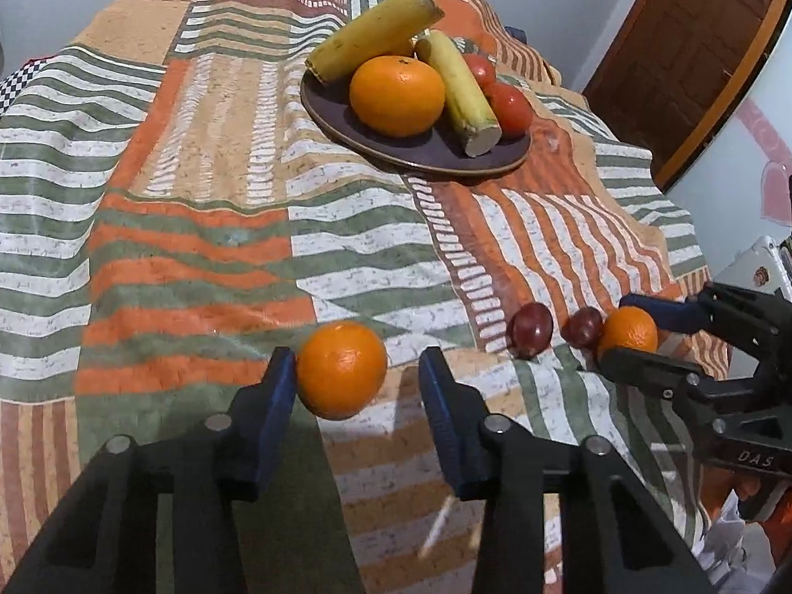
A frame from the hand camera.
Suppose a robot drags the striped patchwork cloth at (154,220) a little to the right. Relative to the image, is that away from the centre or toward the centre?
Toward the centre.
Which way must the camera pan, left or right, for the striped patchwork cloth at (154,220) to arrive at the middle of the frame?
Left.
